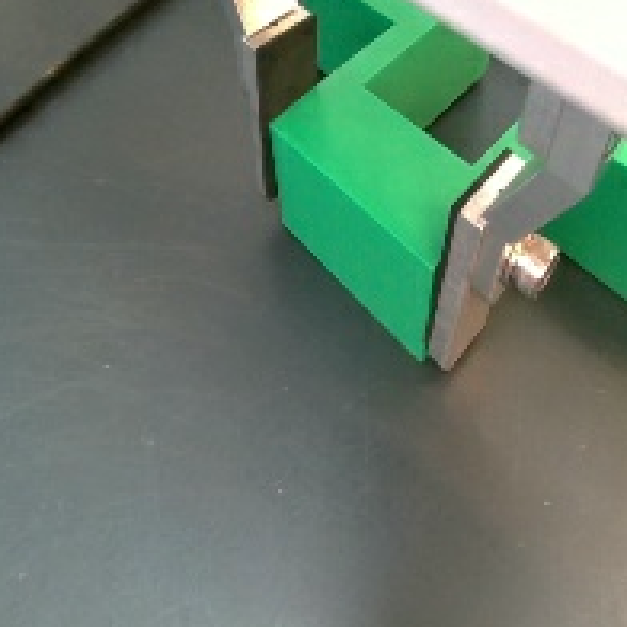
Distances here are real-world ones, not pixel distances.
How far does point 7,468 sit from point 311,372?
8.3cm

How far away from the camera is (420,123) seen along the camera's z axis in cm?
19.6

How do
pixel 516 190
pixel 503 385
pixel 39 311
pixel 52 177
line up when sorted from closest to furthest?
1. pixel 516 190
2. pixel 503 385
3. pixel 39 311
4. pixel 52 177

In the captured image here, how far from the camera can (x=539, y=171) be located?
98 millimetres

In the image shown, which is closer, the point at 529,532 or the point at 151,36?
the point at 529,532

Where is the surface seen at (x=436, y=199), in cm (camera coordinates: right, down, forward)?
(3.4, -2.4, 13.9)

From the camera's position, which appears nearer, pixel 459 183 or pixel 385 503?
pixel 385 503

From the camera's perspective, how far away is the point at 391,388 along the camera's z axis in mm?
136

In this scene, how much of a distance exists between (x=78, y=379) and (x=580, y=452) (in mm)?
138

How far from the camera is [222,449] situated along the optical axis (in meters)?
0.131

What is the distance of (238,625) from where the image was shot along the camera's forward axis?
10.9 cm

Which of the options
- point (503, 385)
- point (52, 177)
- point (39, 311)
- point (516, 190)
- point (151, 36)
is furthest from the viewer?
point (151, 36)

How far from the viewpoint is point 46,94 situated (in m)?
0.224

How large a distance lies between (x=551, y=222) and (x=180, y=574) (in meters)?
0.134

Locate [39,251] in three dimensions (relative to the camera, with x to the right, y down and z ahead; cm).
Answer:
(-9.4, -1.6, 17.5)

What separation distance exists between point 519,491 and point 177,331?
0.101 meters

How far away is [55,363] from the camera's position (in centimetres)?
15.0

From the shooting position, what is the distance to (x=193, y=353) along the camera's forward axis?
14.8 centimetres

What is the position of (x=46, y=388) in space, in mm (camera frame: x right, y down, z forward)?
(-77, 16, 146)

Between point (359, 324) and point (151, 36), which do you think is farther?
point (151, 36)

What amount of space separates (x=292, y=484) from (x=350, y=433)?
1.8 centimetres

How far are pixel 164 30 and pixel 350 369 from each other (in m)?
0.173

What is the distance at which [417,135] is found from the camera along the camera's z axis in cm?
15.3
